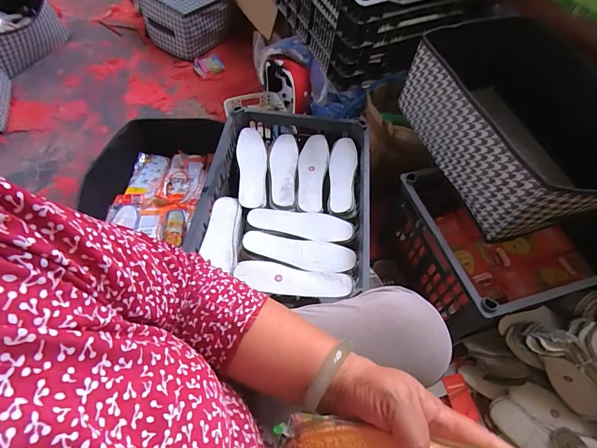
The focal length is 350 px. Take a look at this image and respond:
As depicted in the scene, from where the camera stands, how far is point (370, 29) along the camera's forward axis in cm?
78.4

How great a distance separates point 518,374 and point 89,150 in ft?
4.94

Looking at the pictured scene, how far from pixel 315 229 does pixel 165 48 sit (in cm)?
133.5

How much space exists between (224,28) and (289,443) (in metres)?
1.54

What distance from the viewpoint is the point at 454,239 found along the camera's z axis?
0.92 meters

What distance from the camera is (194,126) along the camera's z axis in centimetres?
96.8

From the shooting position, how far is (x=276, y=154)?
0.88m

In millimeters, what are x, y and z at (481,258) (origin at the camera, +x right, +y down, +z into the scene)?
(465, 88, 893)

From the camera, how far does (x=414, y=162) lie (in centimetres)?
88.0

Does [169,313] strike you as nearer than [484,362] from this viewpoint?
Yes

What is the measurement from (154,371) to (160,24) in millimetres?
1628

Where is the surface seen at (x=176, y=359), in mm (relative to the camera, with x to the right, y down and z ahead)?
(-85, 94, 243)

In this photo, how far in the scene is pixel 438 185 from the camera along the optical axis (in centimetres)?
85.9

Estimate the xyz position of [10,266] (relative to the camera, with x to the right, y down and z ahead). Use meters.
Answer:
(-0.137, 0.020, 0.167)

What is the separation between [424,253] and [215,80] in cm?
110.5

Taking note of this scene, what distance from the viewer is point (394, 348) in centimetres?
38.4

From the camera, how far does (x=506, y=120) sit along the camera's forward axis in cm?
88.6

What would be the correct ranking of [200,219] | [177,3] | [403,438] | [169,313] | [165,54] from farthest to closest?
[165,54]
[177,3]
[200,219]
[169,313]
[403,438]

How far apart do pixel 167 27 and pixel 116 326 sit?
1.59 meters

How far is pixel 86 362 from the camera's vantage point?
0.18 m

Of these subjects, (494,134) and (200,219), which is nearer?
(494,134)

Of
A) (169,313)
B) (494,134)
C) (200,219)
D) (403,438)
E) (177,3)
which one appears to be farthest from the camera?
(177,3)

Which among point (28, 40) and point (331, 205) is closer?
point (331, 205)
